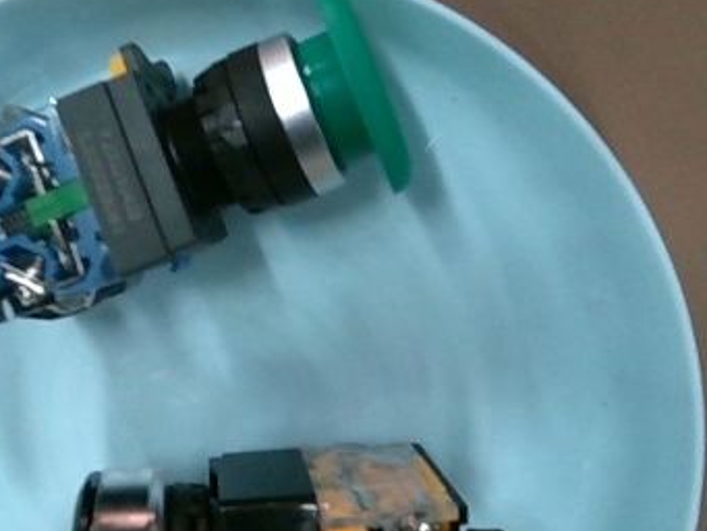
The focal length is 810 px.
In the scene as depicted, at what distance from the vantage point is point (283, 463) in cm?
15.4

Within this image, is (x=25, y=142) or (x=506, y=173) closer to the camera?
(x=25, y=142)

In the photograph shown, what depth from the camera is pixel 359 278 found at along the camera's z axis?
16.5 cm

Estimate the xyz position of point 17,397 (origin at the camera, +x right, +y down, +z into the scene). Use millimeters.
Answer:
(-72, 28, 166)

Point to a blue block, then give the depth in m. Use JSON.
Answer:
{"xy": [195, 162], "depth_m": 0.136}

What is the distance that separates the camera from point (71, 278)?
136 millimetres

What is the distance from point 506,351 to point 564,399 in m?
0.015

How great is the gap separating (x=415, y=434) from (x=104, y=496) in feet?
0.214

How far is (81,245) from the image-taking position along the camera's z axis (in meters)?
0.135

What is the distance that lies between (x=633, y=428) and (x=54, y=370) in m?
0.118

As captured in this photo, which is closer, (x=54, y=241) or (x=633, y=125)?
(x=54, y=241)

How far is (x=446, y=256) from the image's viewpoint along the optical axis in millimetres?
164

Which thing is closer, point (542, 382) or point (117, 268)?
point (117, 268)

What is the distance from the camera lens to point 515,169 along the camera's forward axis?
15.8 centimetres

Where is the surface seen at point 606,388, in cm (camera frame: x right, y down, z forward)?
(5.0, 2.4, 16.4)

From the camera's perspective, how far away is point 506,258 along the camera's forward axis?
0.164 m

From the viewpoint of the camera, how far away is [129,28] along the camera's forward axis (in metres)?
0.152
